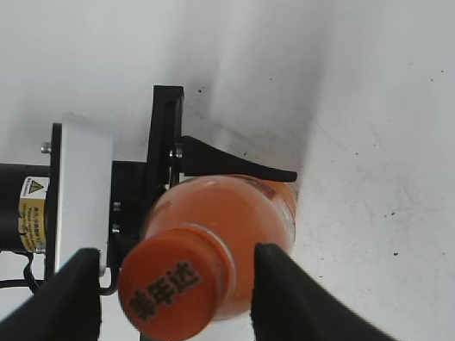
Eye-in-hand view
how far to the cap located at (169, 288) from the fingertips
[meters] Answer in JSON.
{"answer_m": 0.014}
